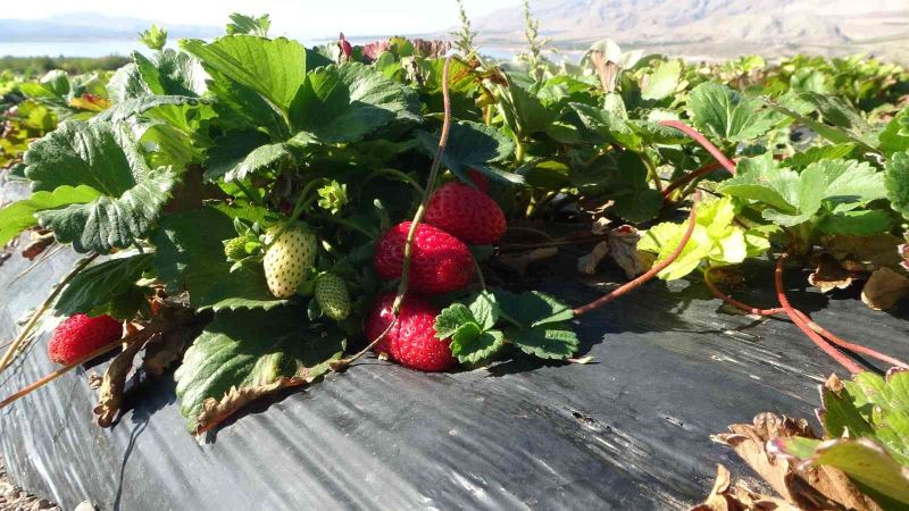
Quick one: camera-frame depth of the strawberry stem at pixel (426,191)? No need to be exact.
Approx. 35 centimetres

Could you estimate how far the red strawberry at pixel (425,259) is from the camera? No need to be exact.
Approx. 34 centimetres

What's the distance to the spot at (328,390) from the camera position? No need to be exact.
Approx. 33 centimetres

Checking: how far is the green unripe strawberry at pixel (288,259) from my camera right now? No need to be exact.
Approx. 33 centimetres

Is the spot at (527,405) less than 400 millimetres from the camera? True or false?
True

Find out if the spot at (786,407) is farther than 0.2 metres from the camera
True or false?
True

